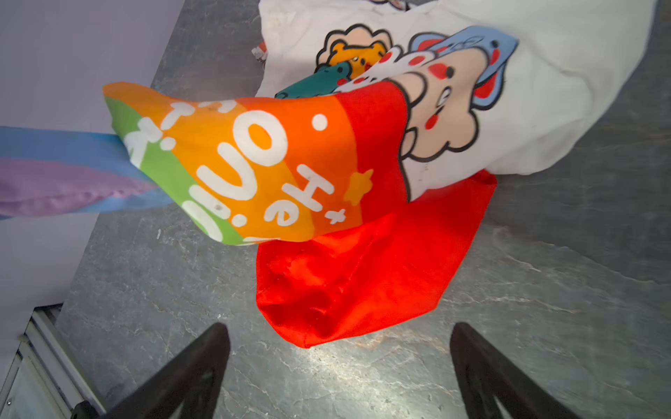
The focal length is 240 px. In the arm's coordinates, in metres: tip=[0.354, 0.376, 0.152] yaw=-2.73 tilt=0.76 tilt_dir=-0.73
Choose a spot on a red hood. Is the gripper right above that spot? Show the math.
Red hood: at (362, 276)
Spot straight below the gripper: (388, 291)
Error right in the image ≈ -0.022 m
Error up in the image ≈ 0.012 m
Image right, in the arm's axes = (cos(yaw), sin(yaw)) = (cos(-2.73), sin(-2.73)) = (-0.916, -0.400)
Image up, in the arm's axes = (-sin(yaw), cos(yaw)) = (0.400, -0.916)
Move = error right × image right + error up × image up = -0.022 × (-0.916, -0.400) + 0.012 × (0.400, -0.916) = (0.025, -0.002) m
Target = tip + move = (0.354, 0.376) + (0.025, -0.002) = (0.379, 0.374) m
Distance to move = √(0.025² + (-0.002)²) = 0.025 m
Lined up (within 0.02 m)? 0.025 ≥ 0.02, so no
